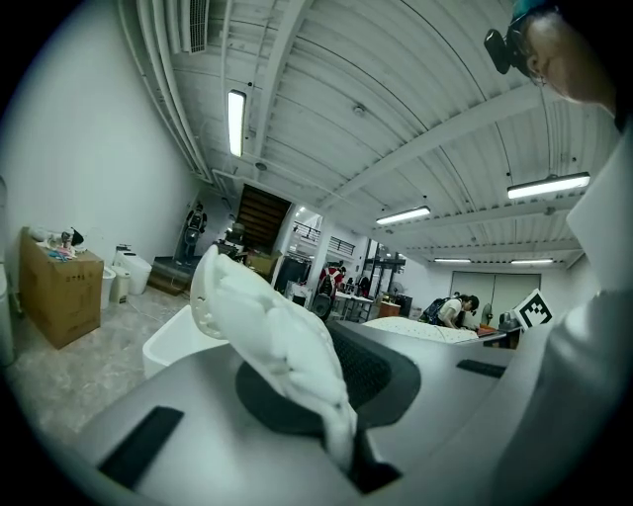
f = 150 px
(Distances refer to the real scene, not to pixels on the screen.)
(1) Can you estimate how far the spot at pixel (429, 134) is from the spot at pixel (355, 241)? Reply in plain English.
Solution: 4.43 metres or so.
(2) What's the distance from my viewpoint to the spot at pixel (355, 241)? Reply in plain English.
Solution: Maybe 5.45 metres.
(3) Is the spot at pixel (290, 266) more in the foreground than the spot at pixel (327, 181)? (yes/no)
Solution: no
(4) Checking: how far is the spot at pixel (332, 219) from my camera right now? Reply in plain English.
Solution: That's 3.75 metres.
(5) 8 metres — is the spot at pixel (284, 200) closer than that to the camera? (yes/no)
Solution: yes
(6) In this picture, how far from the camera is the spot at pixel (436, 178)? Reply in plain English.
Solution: 1.71 metres, roughly.
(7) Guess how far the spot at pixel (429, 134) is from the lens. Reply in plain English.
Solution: The spot at pixel (429, 134) sits about 1.12 metres away.
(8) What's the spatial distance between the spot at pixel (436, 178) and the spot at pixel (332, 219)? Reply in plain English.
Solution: Close to 2.46 metres.
